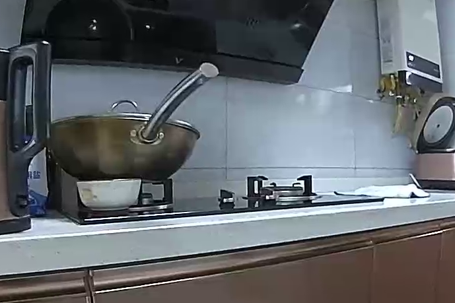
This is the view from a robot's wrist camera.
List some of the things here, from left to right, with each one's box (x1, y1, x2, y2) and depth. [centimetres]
black gas stove: [59, 174, 382, 224]; 88.4 cm
white bowl: [77, 179, 141, 211]; 61.3 cm

